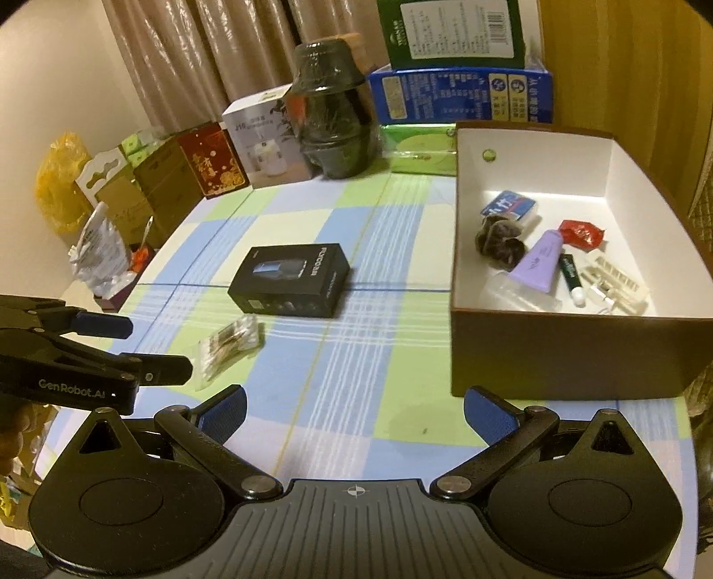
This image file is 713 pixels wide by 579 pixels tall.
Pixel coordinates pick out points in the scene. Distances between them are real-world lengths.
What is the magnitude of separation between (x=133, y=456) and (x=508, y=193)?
1.549 ft

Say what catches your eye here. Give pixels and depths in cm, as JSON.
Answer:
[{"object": "blue packet", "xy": [513, 206], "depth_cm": 38.3}, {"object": "lilac tube", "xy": [540, 264], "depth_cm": 30.7}, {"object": "small green-and-white tube", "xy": [571, 279], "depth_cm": 31.2}, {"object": "red wrapper", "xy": [579, 233], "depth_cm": 33.3}, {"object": "brown sorting box", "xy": [575, 352], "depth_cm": 19.1}]

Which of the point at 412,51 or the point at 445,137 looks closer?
the point at 412,51

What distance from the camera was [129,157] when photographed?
1.204 m

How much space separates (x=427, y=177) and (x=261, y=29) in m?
1.294

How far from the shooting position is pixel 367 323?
0.359 metres

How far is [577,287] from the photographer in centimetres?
30.1

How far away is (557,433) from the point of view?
76mm

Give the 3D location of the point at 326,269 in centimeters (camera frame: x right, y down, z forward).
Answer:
(-3.1, -4.3, 36.4)

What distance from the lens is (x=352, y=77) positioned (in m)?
0.437

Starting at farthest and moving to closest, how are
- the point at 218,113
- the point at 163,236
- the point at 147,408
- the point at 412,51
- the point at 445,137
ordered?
the point at 218,113, the point at 163,236, the point at 445,137, the point at 412,51, the point at 147,408

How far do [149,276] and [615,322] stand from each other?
0.667 metres

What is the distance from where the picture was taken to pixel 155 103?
1437 mm

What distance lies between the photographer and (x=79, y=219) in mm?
1149

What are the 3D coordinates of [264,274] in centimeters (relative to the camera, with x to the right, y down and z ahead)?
(-10.7, -4.0, 38.5)

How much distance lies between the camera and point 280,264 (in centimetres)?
38.8

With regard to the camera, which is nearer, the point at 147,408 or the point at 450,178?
the point at 147,408

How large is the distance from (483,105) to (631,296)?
13.25 inches
